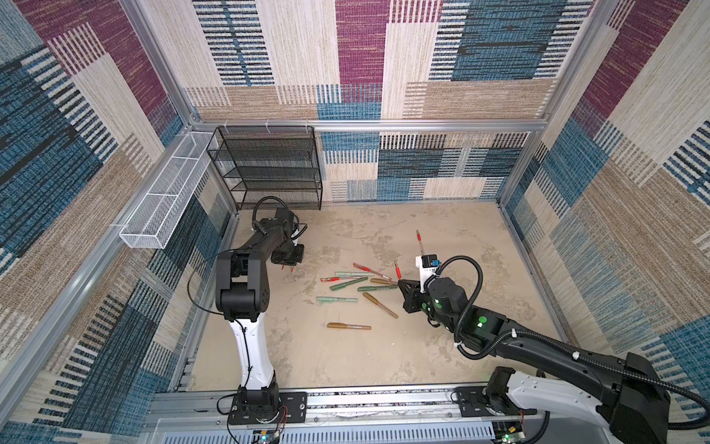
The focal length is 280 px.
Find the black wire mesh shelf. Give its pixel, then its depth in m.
(263, 167), 1.111 m
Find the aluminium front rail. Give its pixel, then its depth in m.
(167, 419), 0.739 m
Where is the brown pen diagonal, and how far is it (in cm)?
(377, 302), 92.8 cm
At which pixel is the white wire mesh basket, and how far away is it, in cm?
(152, 221), 72.0 cm
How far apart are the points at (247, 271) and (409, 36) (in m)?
0.740
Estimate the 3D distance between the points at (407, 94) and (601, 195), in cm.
61.9
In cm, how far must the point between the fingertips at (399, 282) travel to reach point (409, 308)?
11.0
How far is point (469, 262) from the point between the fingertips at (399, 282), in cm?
20.9
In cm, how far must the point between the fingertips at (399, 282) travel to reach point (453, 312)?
21.6
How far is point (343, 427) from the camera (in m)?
0.725
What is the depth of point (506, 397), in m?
0.639
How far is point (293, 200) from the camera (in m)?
1.240
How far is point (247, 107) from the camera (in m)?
0.920
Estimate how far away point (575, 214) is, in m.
0.852
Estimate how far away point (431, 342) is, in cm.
85.8
